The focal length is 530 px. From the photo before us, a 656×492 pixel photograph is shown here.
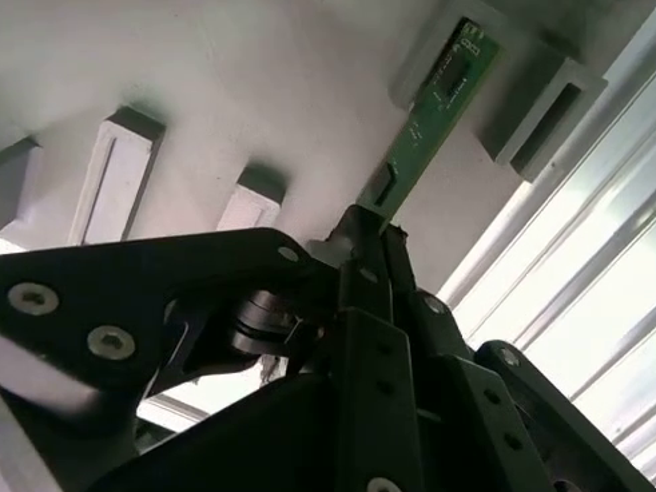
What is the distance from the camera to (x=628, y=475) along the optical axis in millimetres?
92

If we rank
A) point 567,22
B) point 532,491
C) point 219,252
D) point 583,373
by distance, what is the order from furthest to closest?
point 583,373, point 567,22, point 219,252, point 532,491

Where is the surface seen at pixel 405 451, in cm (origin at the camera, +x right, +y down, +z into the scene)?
(1.1, 2.8, 7.1)

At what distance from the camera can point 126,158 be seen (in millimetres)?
182

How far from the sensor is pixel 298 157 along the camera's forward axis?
18.8 cm

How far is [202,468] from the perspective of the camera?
0.063 m

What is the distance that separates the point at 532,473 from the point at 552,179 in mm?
144

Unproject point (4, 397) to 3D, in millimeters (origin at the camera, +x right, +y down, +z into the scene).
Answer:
(-42, 20, 67)

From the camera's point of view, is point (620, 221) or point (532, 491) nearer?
point (532, 491)

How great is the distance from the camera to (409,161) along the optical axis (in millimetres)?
154

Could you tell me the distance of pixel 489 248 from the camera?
0.212 meters

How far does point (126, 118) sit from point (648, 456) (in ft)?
0.948

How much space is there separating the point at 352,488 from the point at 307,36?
0.144 metres

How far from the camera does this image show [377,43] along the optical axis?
0.169m

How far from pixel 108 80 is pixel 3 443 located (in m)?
0.141

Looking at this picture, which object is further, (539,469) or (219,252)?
(219,252)

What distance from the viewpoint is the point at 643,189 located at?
196mm

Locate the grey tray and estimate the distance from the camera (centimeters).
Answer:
[173,48], 17.3 centimeters

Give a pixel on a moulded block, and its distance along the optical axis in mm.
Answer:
(535,80), 161 mm
